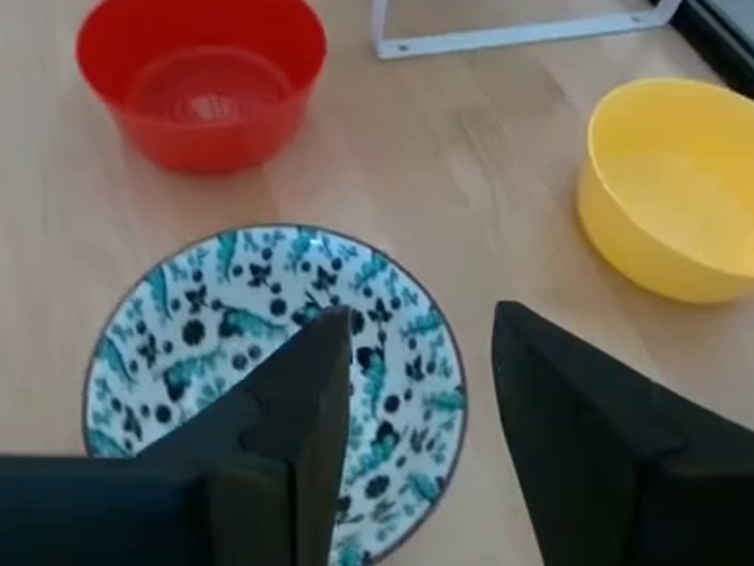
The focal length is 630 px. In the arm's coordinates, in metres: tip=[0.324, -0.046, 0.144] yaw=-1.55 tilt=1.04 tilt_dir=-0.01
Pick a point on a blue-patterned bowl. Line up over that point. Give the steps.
Blue-patterned bowl: pixel (208, 334)
Where the gripper would land: (367, 508)
Error right in the image ≈ -0.061 m
Error up in the image ≈ 0.063 m
Image right, in the arm's axes = (cos(yaw), sin(yaw)) = (cos(-1.55), sin(-1.55)) = (0.021, -1.000)
Image up, in the arm's axes = (-sin(yaw), cos(yaw)) = (1.000, 0.021)
Move = error right × image right + error up × image up = -0.061 × (0.021, -1.000) + 0.063 × (1.000, 0.021) = (0.062, 0.062) m
Goal = tip + move = (0.324, -0.046) + (0.062, 0.062) = (0.386, 0.016) m
Length of the move = √(0.062² + 0.062²) = 0.088 m
Lined up before the move (within 0.02 m)? 0.088 ≥ 0.02, so no
